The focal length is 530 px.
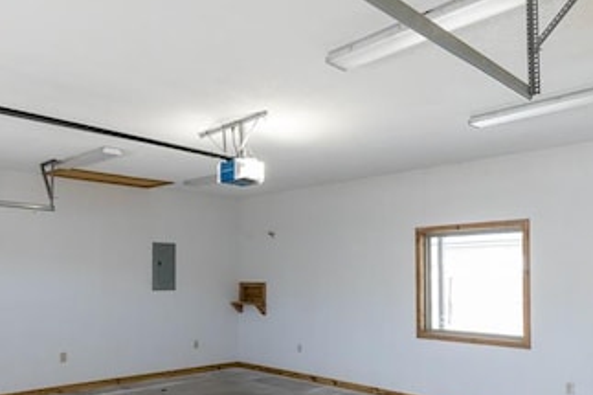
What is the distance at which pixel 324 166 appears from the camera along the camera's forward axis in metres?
5.97

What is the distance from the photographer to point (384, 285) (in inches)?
251

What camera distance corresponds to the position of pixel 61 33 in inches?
107

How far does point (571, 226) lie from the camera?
16.4 feet

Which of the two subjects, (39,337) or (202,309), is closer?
(39,337)

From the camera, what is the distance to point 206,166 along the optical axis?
592 centimetres

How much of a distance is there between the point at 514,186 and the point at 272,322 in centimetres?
390

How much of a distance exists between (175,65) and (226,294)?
5.52m

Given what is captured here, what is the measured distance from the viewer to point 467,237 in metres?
5.92

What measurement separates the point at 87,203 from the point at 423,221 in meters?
4.15

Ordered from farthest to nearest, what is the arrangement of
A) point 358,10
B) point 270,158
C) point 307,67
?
point 270,158
point 307,67
point 358,10

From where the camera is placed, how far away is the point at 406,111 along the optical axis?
13.1 feet

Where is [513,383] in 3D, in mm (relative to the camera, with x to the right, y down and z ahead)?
(2138, 1844, 5126)

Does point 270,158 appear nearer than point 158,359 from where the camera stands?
Yes

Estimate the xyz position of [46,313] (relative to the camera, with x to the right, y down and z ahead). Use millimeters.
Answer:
(-3004, 1394, 6149)

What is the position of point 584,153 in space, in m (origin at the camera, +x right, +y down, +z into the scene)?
(2.59, -0.37, 5.00)

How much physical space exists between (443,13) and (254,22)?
2.78ft

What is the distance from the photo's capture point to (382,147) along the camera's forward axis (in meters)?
5.13

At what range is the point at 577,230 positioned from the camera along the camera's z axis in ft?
16.2

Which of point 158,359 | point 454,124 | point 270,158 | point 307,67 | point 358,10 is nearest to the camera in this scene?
point 358,10

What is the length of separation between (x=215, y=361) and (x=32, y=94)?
5330mm

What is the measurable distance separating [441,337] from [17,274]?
4885mm
